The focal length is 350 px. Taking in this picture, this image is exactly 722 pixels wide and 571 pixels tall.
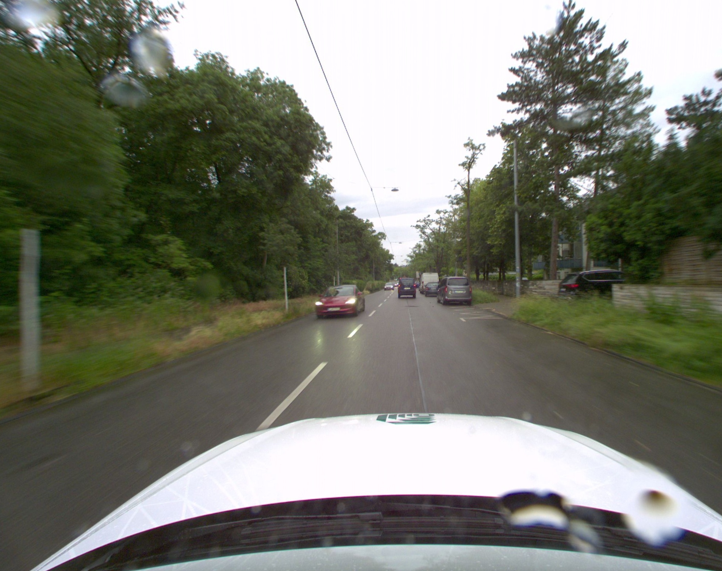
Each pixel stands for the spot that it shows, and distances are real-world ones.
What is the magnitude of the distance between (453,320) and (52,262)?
1447 cm

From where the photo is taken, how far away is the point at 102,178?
19.9ft

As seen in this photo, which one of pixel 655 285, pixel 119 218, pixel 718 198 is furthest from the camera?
pixel 119 218

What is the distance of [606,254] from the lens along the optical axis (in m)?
12.8

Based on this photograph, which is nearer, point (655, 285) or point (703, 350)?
point (703, 350)

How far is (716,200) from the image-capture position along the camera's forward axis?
9173mm

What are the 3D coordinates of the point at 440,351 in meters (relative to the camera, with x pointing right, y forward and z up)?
(1.76, 7.56, -1.41)

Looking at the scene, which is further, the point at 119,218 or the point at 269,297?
the point at 269,297

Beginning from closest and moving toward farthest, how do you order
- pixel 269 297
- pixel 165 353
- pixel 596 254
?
pixel 165 353, pixel 596 254, pixel 269 297

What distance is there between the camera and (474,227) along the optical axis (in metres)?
31.5

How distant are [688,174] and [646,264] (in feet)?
10.6

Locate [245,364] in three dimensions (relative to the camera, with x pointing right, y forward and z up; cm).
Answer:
(-216, 713, -148)

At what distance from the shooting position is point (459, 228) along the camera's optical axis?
1567 inches

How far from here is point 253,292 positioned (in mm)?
27647

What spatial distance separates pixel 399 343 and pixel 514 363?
2984mm

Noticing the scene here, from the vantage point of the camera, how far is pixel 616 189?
42.1 ft

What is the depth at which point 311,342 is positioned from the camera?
937cm

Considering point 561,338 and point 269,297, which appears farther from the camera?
point 269,297

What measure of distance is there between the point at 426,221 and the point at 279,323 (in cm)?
4606

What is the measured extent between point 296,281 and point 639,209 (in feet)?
96.0

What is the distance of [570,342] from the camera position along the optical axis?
8.27 m

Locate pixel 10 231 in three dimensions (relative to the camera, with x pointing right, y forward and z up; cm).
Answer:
(-878, 1005, 136)

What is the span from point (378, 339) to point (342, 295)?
25.8ft
